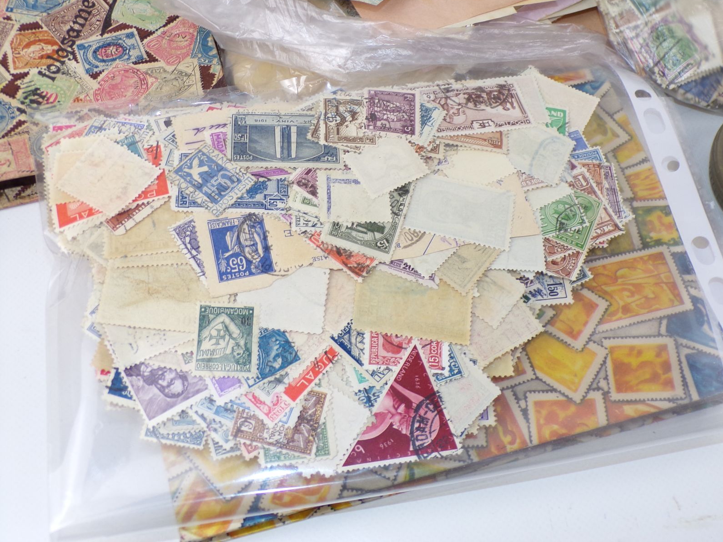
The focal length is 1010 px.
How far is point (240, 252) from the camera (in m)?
0.324
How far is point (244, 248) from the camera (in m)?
0.324
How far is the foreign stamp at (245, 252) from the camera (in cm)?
32.4
